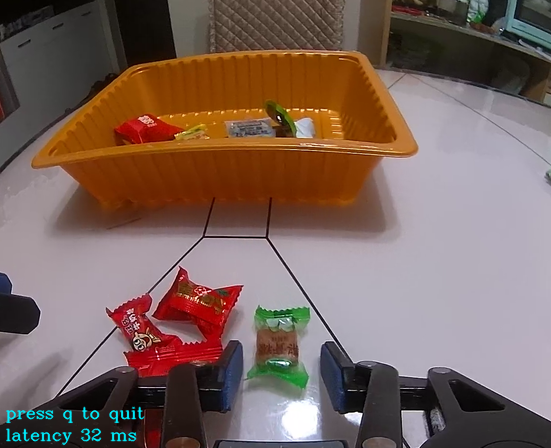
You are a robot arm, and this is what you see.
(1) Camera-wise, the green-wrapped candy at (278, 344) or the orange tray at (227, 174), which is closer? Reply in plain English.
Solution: In this photo, of the green-wrapped candy at (278, 344) and the orange tray at (227, 174), the one closer to the camera is the green-wrapped candy.
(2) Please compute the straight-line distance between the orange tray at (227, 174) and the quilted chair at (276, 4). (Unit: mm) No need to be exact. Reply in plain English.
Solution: Going straight from the orange tray at (227, 174) to the quilted chair at (276, 4) covers 964mm.
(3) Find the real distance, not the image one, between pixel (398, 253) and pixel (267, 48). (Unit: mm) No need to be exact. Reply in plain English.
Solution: In the real scene, pixel (398, 253) and pixel (267, 48) are separated by 1008mm, point to point.
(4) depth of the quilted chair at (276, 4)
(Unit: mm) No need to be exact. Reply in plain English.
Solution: From where the picture was taken, the quilted chair at (276, 4) is about 913mm away.
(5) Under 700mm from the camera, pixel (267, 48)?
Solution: no
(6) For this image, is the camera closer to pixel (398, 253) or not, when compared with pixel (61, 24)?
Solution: yes
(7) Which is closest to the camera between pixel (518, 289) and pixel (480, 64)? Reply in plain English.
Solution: Of pixel (480, 64) and pixel (518, 289), the one nearer the lens is pixel (518, 289).
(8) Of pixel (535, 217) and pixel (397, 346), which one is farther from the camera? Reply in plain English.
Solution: Of pixel (397, 346) and pixel (535, 217), the one with the larger depth is pixel (535, 217).
